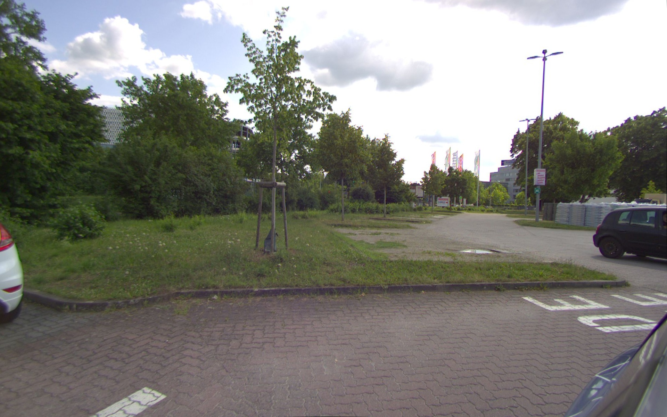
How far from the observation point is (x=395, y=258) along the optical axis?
25.6 feet

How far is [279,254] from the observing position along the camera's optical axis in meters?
6.37

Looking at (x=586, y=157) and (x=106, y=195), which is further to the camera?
(x=586, y=157)

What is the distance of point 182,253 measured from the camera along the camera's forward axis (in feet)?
22.5

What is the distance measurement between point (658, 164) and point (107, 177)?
99707mm

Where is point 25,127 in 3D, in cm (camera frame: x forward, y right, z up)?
(984, -866, 212)

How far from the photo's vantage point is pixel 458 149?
70.5 meters

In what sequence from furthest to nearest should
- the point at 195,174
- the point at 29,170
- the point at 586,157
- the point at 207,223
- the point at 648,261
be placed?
the point at 586,157, the point at 195,174, the point at 207,223, the point at 29,170, the point at 648,261

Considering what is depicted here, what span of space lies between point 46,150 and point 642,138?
98.0m

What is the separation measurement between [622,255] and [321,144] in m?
12.9

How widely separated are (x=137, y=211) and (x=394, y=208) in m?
24.1

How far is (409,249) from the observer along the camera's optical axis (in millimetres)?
9260

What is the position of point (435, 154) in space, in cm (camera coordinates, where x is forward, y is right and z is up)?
(7339, 2254, 1028)

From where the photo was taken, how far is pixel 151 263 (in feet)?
19.4

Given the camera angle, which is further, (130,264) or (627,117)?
(627,117)

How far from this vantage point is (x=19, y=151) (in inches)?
377

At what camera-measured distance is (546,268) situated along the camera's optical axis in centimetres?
671

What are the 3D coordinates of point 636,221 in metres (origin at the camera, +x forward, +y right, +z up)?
(9.35, 8.34, -0.44)

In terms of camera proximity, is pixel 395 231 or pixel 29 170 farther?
pixel 395 231

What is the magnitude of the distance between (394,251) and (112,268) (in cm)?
591

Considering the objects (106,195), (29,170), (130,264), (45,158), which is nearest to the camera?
(130,264)

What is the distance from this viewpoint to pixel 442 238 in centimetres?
1260

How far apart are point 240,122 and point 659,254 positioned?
34.2 feet
